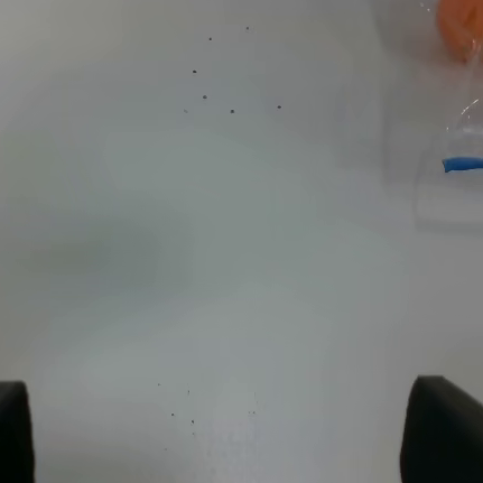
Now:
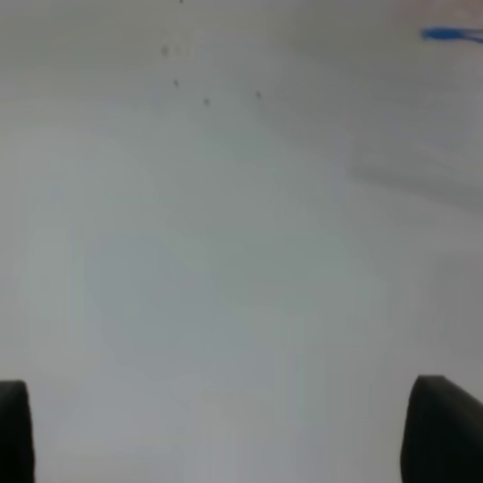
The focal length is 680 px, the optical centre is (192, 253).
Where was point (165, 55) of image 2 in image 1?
[193, 75]
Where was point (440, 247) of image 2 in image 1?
[454, 225]
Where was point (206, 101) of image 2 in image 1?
[230, 109]
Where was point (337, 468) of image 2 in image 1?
[363, 419]
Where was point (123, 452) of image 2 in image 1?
[143, 397]
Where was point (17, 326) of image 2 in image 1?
[45, 282]
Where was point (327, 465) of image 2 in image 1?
[352, 416]
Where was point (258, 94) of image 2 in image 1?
[276, 104]
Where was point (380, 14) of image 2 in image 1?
[384, 48]
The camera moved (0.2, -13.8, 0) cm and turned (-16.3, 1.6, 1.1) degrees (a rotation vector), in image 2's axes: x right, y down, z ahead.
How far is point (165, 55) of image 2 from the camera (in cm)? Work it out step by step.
Match in image 1: (193, 75)
Lens distortion: small
Corrected for the turn = (193, 75) rotated by (16.3, -1.6, -1.1) degrees = (167, -155)
Parallax in y = -155 - 55 = -210 px
Pixels from centre = -155 - 253 = -408 px
Depth = (focal length * move down - pixels from centre * move ahead) / parallax = (680 * (-13.8) - (-408) * 0) / (-210) = (-9384 - 0) / (-210) = -9384 / (-210) = 44.7 cm
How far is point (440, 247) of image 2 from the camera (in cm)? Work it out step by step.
Match in image 1: (454, 225)
Lens distortion: small
Corrected for the turn = (454, 225) rotated by (16.3, -1.6, -1.1) degrees = (444, 20)
Parallax in y = 20 - 247 = -227 px
Pixels from centre = 20 - 253 = -233 px
Depth = (focal length * move down - pixels from centre * move ahead) / parallax = (680 * (-13.8) - (-233) * 0) / (-227) = (-9384 - 0) / (-227) = -9384 / (-227) = 41.3 cm
